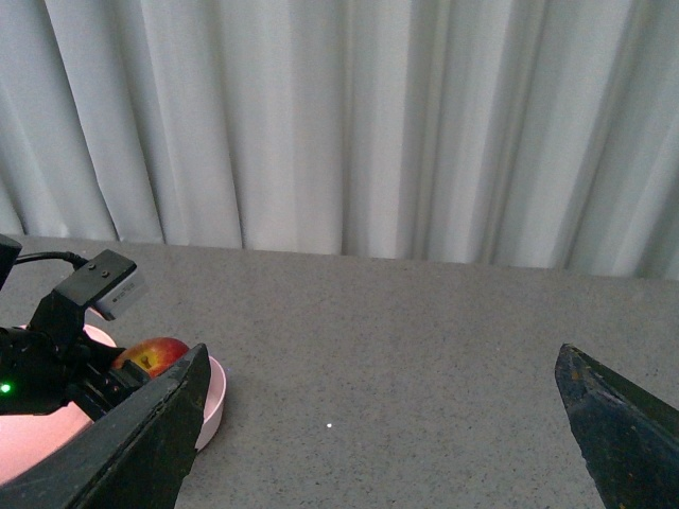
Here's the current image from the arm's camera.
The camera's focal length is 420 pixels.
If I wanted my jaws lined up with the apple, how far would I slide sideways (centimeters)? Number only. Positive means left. +16.4
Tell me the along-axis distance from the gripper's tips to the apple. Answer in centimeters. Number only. 18.7
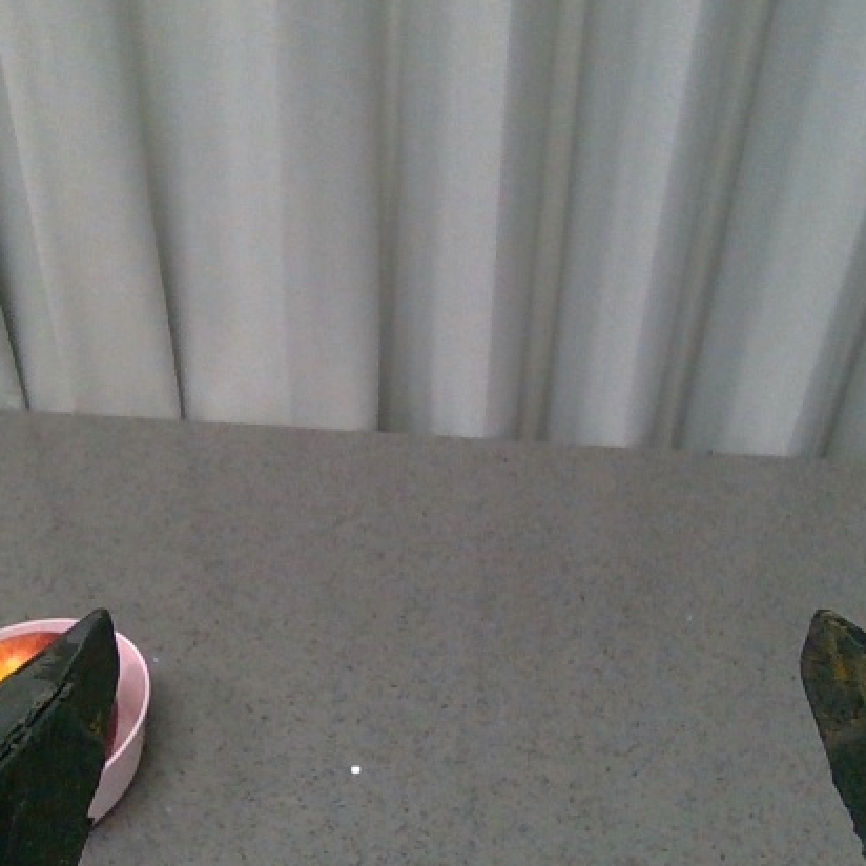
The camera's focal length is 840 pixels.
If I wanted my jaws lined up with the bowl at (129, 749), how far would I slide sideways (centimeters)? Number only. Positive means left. +12.5
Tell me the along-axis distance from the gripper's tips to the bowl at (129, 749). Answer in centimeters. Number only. 19.1
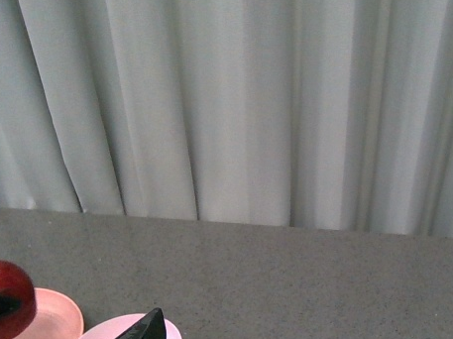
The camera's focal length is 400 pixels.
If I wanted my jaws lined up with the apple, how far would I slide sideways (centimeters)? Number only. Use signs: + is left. +24.7
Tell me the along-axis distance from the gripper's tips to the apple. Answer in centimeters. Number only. 18.2
